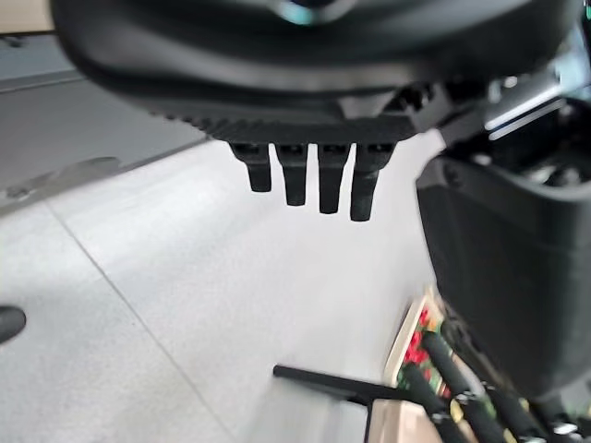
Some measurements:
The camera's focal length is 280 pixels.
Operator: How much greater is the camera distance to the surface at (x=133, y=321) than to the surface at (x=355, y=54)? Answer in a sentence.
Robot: With the surface at (x=355, y=54) set to zero depth, the surface at (x=133, y=321) sits at 52.2 centimetres.
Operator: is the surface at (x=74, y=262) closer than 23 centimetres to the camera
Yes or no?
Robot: no
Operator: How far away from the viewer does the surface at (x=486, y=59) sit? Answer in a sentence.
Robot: The distance from the camera to the surface at (x=486, y=59) is 4.8 centimetres.
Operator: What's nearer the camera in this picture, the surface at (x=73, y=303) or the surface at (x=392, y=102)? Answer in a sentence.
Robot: When the surface at (x=73, y=303) and the surface at (x=392, y=102) are compared by distance to the camera, the closer is the surface at (x=392, y=102).
